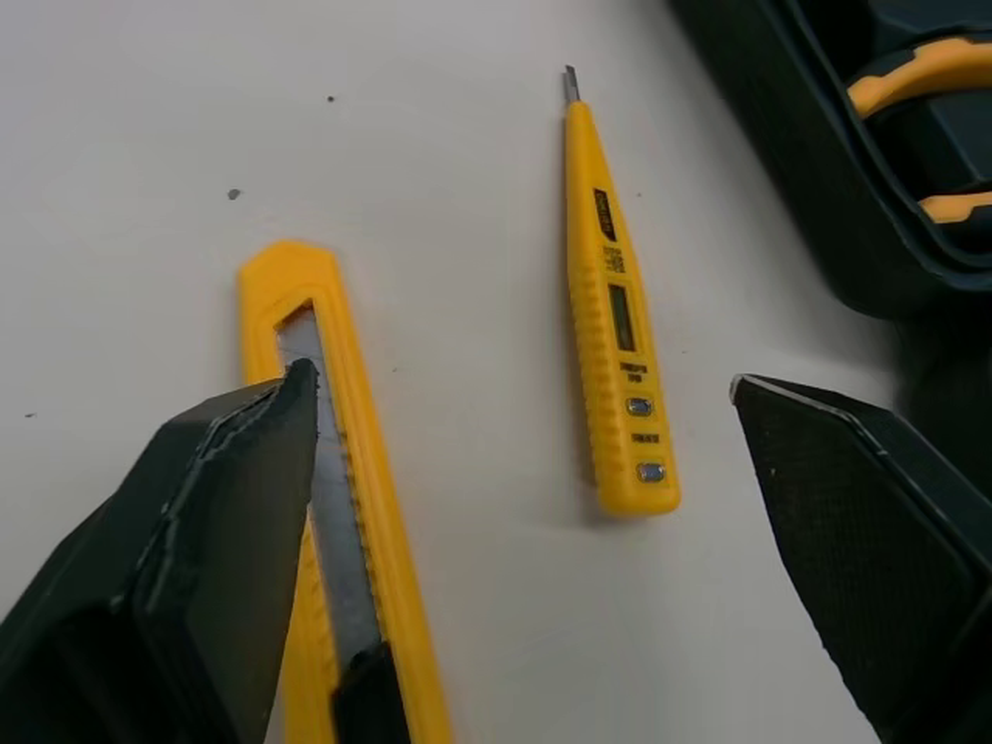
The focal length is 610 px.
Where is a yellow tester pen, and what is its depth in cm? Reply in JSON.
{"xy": [617, 363], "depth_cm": 14.6}
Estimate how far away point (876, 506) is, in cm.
6.6
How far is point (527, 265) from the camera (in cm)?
16.0
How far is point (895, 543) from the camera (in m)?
0.063
